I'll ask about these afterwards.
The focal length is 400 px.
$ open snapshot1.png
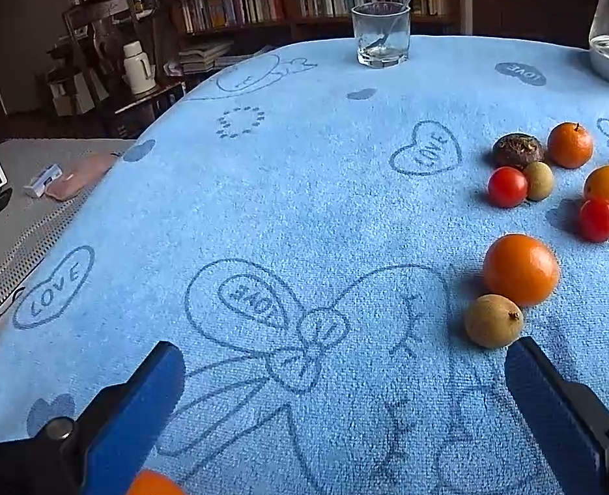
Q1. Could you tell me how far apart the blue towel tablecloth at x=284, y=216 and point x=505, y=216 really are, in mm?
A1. 151 mm.

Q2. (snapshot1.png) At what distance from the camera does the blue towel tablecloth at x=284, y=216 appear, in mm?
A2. 274 mm.

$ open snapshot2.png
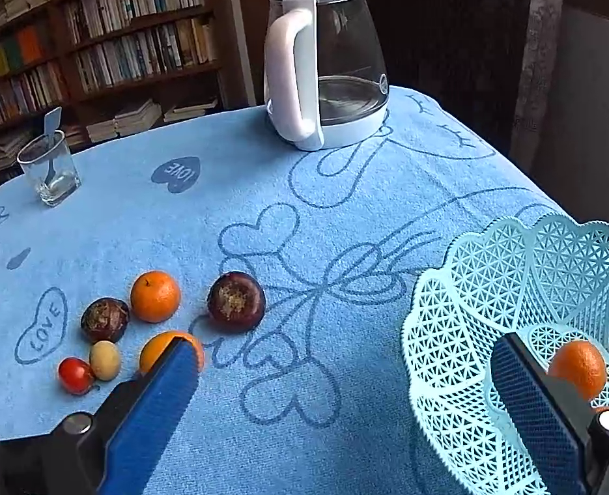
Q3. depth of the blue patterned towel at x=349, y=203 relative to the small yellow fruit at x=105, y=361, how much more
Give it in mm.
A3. 115 mm.

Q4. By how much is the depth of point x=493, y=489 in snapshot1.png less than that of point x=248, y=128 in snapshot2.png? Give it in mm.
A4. 388 mm.

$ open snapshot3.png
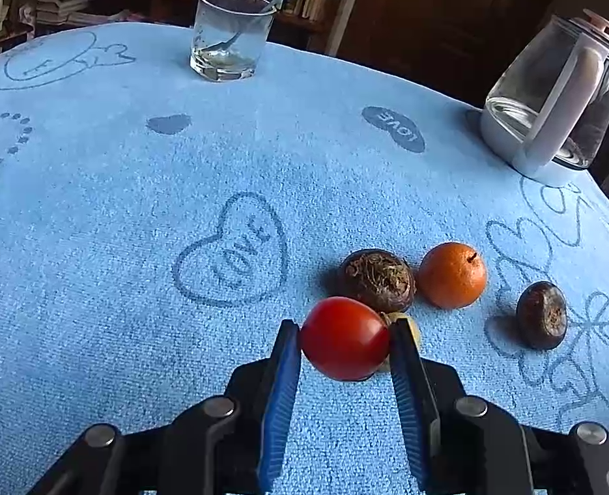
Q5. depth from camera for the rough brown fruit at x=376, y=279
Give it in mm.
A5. 196 mm.

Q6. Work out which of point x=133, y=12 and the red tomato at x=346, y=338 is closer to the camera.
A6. The red tomato at x=346, y=338.

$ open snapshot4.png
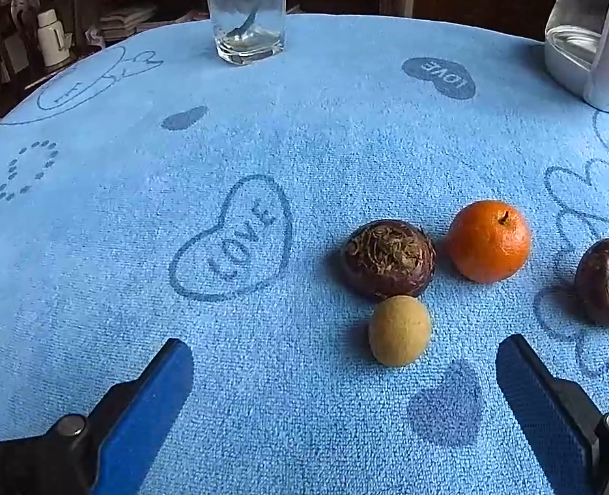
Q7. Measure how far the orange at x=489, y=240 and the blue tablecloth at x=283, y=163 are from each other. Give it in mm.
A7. 129 mm.

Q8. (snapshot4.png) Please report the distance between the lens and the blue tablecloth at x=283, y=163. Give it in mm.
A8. 235 mm.

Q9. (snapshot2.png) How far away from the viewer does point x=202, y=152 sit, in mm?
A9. 487 mm.

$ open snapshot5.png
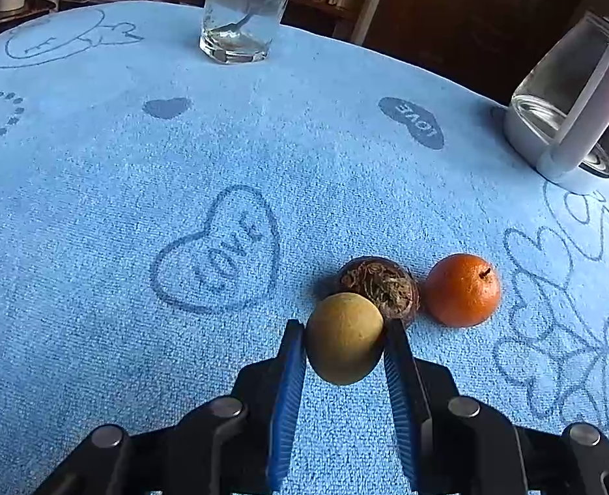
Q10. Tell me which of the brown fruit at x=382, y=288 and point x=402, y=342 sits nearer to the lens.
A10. Point x=402, y=342.

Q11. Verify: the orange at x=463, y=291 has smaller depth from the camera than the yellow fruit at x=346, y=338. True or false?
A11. False.

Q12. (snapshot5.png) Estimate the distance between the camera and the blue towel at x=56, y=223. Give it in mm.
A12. 169 mm.

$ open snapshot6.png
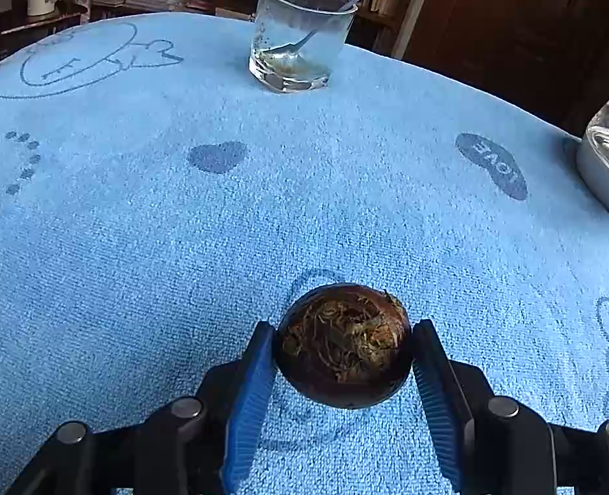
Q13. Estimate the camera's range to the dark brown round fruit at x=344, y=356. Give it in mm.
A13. 108 mm.

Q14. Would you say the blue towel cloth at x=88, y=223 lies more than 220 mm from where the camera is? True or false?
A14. False.

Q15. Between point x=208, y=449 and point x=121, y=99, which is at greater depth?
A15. Point x=121, y=99.

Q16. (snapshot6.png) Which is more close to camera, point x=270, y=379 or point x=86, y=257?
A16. Point x=270, y=379.

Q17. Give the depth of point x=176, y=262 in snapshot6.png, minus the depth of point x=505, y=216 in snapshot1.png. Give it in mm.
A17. -76 mm.

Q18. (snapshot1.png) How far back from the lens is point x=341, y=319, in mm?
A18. 207 mm.

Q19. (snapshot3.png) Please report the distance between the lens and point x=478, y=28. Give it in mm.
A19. 1499 mm.

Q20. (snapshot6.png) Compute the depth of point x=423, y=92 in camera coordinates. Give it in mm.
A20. 351 mm.

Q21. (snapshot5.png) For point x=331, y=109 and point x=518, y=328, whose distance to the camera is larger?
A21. Point x=331, y=109.

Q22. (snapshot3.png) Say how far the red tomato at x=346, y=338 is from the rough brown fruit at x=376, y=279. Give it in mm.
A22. 85 mm.

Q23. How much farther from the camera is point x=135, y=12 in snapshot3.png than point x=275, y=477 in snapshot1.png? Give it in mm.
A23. 1455 mm.

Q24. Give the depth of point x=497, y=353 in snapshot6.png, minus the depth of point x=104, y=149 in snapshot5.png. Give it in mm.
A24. -37 mm.

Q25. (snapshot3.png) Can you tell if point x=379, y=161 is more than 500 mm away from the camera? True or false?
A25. False.

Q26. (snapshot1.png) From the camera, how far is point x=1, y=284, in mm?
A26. 814 mm.

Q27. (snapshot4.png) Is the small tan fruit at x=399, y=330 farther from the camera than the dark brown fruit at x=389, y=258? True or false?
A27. False.

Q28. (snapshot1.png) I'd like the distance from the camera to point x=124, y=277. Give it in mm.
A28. 247 mm.

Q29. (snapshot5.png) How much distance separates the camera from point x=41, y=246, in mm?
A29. 158 mm.

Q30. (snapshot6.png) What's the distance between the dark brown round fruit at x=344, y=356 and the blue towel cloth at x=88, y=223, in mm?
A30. 132 mm.

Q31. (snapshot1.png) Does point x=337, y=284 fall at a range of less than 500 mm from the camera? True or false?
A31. True.

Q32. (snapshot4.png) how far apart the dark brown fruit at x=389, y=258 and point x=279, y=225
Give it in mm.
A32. 65 mm.

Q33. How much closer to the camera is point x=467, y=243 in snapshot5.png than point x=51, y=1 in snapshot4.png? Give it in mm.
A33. 1161 mm.

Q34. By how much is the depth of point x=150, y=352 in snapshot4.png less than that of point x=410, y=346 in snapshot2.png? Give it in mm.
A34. 37 mm.

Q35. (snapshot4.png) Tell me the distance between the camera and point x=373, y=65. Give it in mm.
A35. 324 mm.

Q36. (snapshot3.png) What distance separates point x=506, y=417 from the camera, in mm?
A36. 72 mm.

